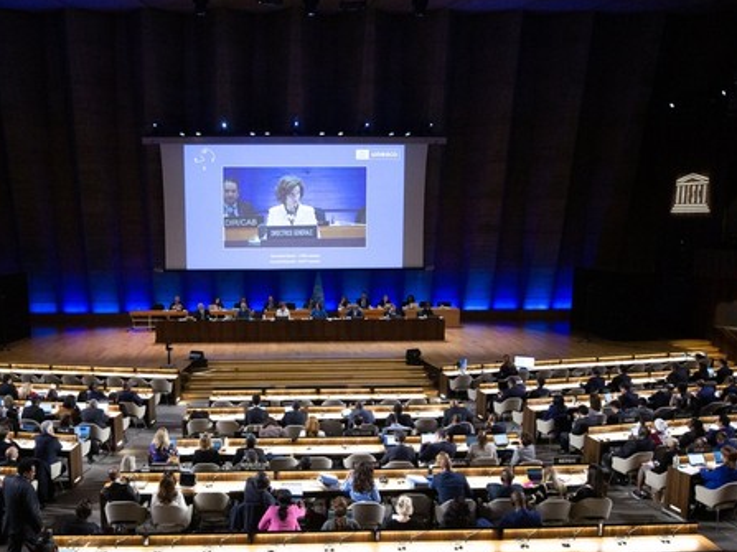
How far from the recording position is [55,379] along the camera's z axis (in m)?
14.9

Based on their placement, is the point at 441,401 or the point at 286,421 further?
the point at 441,401

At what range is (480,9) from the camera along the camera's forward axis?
75.0ft

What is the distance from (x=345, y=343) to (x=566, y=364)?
5.84m

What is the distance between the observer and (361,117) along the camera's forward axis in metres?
23.0

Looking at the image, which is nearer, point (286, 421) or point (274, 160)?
point (286, 421)

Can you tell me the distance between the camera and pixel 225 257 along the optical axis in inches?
871

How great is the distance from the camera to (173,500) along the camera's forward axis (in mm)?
8230

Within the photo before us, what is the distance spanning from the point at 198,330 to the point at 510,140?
11.3m

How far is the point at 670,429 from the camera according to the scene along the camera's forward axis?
1218 cm

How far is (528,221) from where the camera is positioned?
24934 mm

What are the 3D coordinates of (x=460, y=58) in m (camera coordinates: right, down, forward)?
(2.72, -6.56, 23.77)

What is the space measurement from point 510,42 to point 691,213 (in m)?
7.09

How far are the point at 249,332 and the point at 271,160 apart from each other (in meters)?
5.12

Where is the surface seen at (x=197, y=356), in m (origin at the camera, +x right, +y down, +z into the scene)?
(-4.10, 1.93, 17.70)

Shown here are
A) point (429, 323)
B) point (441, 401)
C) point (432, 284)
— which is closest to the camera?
point (441, 401)

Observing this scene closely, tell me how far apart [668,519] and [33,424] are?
9.37m

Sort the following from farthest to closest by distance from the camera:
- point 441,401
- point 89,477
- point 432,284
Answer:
point 432,284, point 441,401, point 89,477

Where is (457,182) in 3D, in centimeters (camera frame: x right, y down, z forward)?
(272, -291, 2434)

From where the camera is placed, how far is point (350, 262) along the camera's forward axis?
74.2 feet

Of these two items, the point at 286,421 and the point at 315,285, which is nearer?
the point at 286,421

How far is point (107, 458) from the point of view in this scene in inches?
488

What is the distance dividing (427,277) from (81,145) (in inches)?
453
